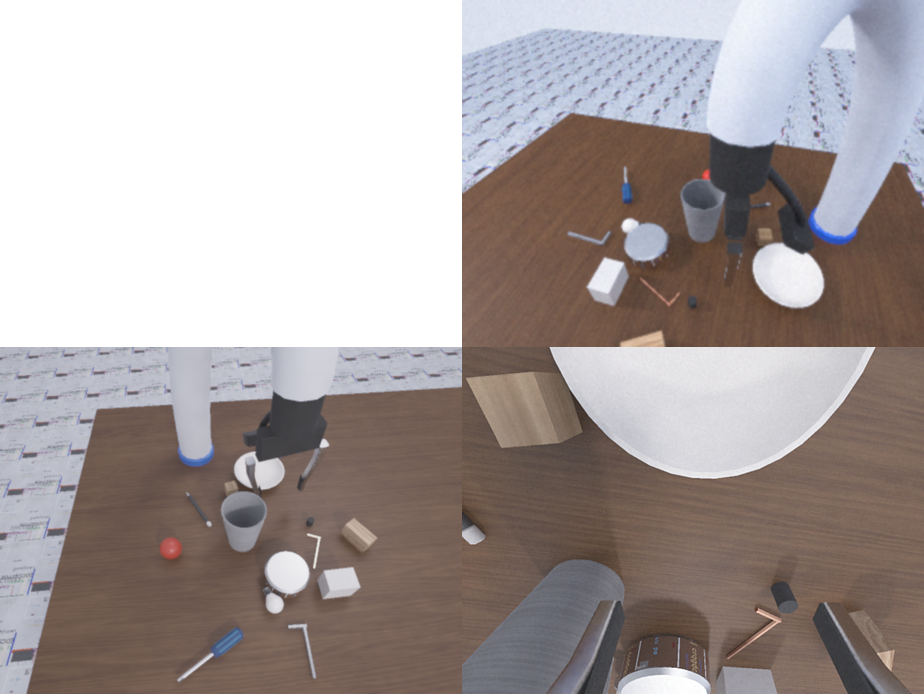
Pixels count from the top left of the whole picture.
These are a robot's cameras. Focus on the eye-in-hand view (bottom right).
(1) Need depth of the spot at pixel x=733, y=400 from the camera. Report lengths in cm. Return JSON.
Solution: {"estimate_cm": 10.8}
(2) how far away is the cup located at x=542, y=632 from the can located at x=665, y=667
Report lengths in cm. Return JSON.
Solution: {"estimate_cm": 11.2}
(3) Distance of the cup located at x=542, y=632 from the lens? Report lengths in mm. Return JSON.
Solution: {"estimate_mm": 110}
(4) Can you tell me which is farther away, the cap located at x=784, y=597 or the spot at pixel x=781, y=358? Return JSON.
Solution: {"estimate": "cap located at x=784, y=597"}
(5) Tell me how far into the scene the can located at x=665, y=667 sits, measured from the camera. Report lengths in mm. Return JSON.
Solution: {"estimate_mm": 185}
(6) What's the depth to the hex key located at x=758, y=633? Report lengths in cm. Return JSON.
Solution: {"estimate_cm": 21.0}
